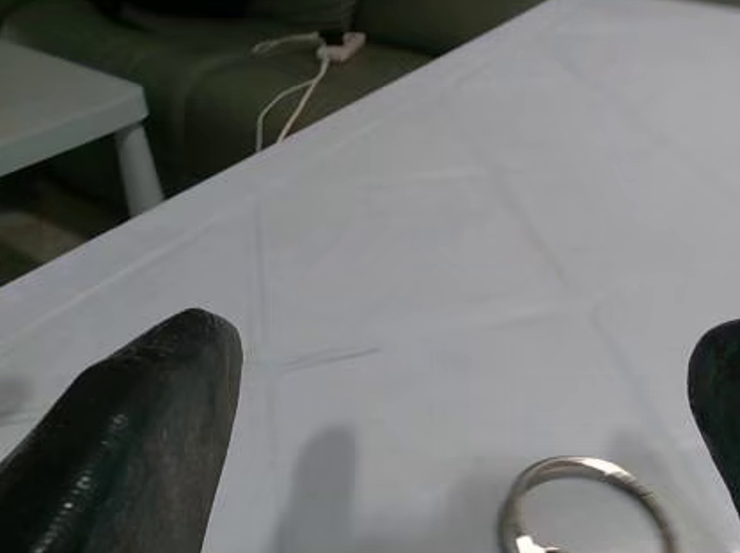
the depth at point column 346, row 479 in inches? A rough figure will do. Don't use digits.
Seven inches
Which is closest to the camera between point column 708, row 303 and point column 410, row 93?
Point column 708, row 303
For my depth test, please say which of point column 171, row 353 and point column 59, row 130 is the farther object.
Point column 59, row 130
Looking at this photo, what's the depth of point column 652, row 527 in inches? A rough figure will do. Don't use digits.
Seven inches
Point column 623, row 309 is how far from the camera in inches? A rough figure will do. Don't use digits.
Ten inches
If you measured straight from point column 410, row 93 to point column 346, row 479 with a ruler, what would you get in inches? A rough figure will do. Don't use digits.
Twelve inches
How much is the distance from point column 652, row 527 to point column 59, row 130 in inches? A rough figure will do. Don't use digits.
Forty inches
